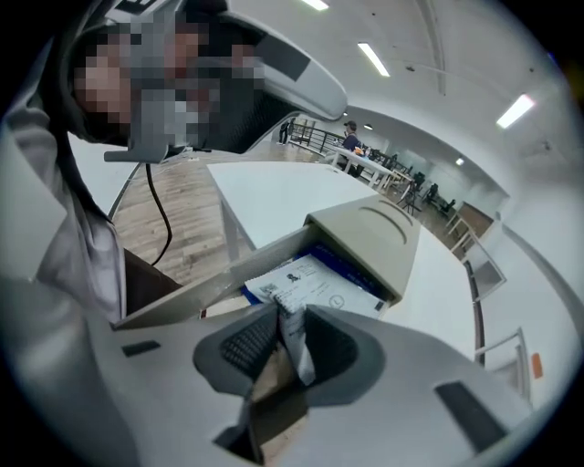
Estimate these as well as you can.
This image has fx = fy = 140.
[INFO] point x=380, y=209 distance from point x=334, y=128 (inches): 237.1
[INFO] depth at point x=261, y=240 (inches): 7.4
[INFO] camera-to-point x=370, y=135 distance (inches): 159.9
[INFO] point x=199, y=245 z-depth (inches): 39.2
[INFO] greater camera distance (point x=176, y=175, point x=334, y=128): point x=334, y=128
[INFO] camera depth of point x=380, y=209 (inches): 8.1
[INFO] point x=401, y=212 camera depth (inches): 9.4
